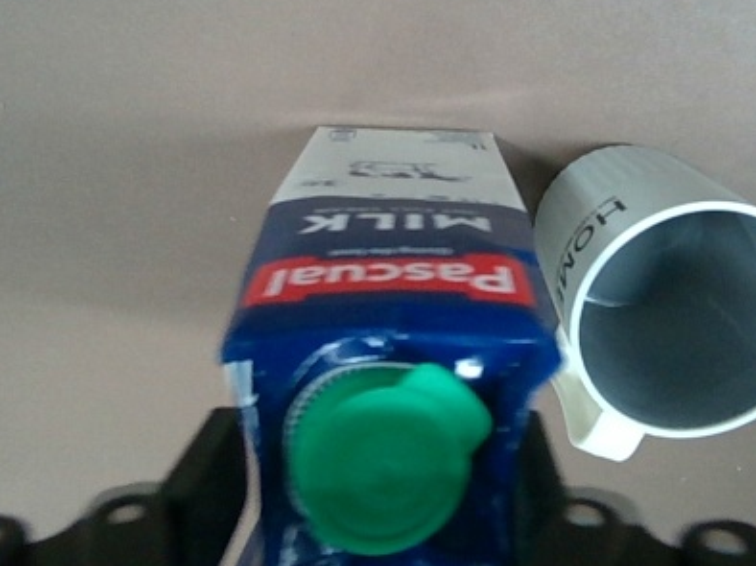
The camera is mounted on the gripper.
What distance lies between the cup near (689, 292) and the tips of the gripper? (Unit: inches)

roughly 7.4 inches

